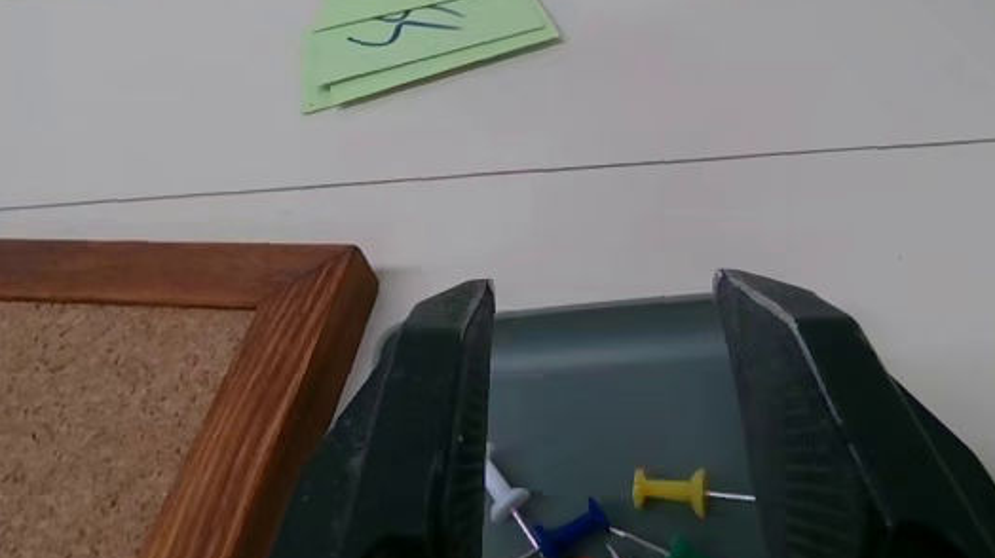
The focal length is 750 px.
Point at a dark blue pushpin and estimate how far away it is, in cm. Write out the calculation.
Position in the image: (557, 539)
Edge pixels: (540, 551), (599, 507)
Span in pixels = √((599 − 540)² + (551 − 507)²) = 74 px
Physical span ≈ 1.3 cm
Distance = focal length × physical span / span in pixels = 750 × 1.3 / 74 = 13.2 cm
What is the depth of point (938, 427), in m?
0.064
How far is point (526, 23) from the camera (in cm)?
25.2
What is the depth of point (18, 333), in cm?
17.9
